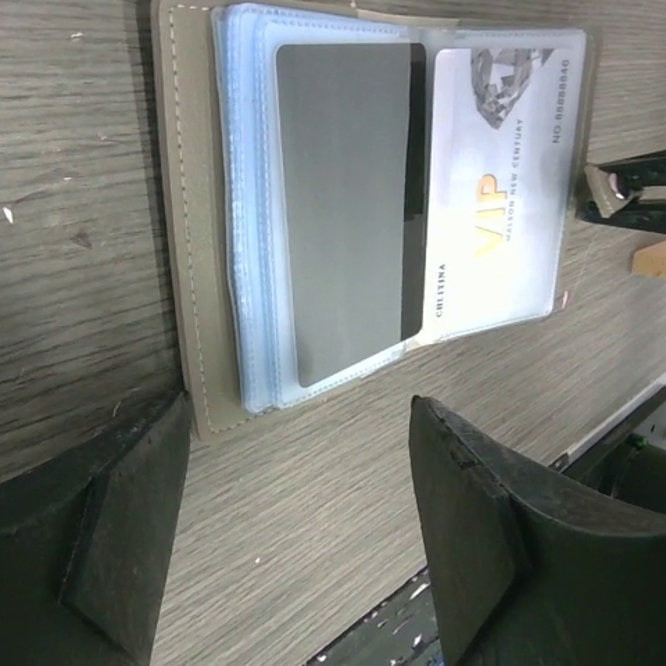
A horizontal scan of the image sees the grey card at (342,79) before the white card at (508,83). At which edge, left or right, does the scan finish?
Right.

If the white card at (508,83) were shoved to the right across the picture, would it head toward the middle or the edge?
The edge.

